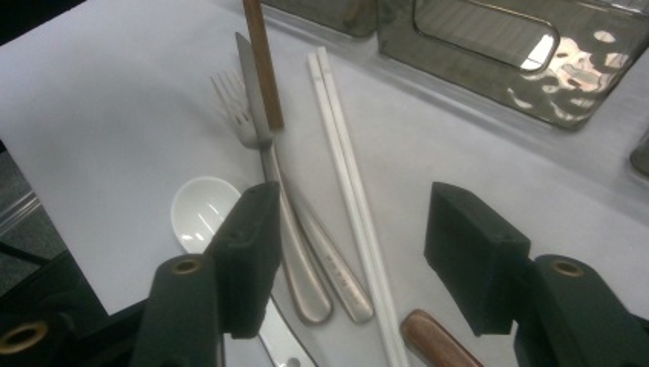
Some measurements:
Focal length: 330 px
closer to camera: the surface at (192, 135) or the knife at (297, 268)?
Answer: The knife at (297, 268).
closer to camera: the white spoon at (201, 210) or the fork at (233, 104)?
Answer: The white spoon.
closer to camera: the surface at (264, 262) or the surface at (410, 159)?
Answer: The surface at (264, 262).
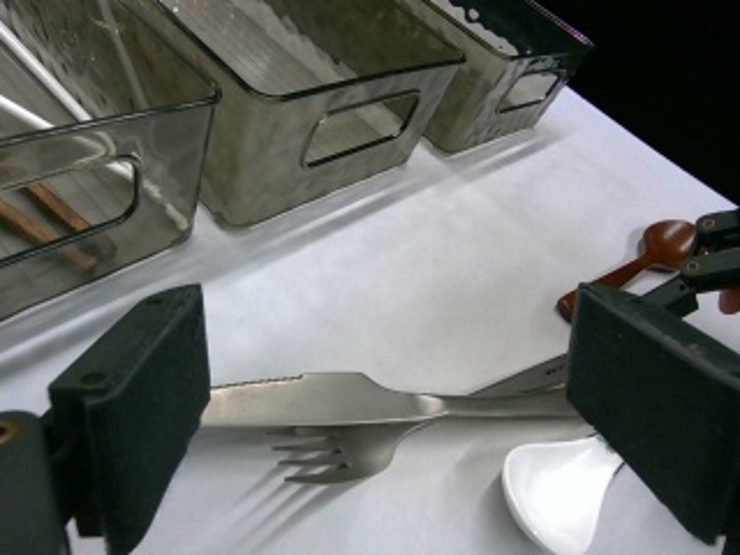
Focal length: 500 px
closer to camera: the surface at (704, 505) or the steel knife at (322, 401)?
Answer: The surface at (704, 505).
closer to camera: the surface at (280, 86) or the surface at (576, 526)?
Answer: The surface at (576, 526).
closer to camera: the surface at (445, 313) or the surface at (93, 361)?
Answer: The surface at (93, 361).
